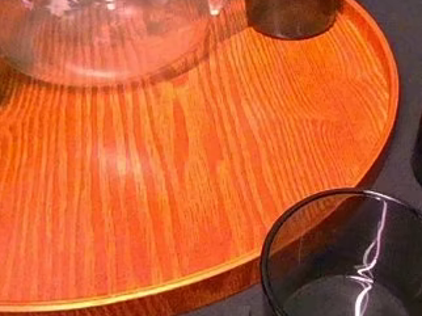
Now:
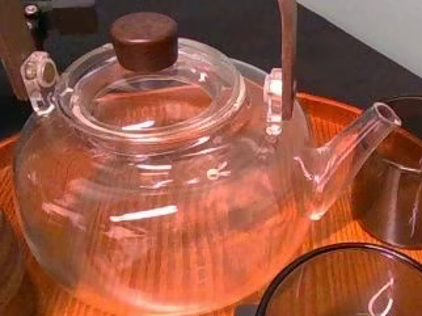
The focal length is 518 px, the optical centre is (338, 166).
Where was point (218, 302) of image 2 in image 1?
[144, 70]
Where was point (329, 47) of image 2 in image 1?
out of view
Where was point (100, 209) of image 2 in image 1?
out of view
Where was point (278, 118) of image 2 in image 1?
out of view
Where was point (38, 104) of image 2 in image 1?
out of view
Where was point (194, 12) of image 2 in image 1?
out of view
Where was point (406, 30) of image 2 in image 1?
out of view
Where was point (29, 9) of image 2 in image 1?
out of view
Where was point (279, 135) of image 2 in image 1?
out of view
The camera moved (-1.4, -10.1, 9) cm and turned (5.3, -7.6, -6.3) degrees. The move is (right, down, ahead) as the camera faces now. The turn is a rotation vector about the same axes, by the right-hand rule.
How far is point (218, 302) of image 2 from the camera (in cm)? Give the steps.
In image 1: (144, 70)
Lens distortion: small
Corrected for the turn = (144, 70) rotated by (-5.3, 7.6, 6.3) degrees = (229, 106)
Disparity in y = 106 - 302 = -196 px
Pixels from centre = 106 - 166 = -60 px
Depth = (focal length * move down - pixels from centre * move ahead) / disparity = (518 * (-10.1) - (-60) * 9) / (-196) = (-5231.8 - (-540)) / (-196) = -4691.8 / (-196) = 23.9 cm
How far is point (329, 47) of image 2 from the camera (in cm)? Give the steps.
In image 1: out of view, so can't triangulate
Depth ≈ 47.4 cm
